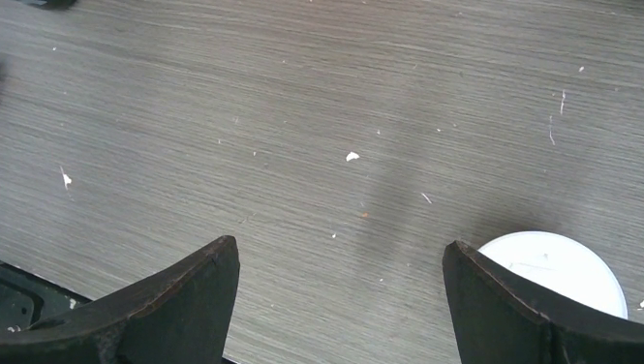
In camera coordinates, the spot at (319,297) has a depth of 12.9 inches.
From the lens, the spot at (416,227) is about 12.1 inches away.
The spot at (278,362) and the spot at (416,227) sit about 6.2 inches from each other.
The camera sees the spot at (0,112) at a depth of 17.4 inches.
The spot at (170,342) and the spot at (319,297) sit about 9.5 inches from each other.
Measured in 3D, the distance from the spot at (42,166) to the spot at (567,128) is 18.3 inches.
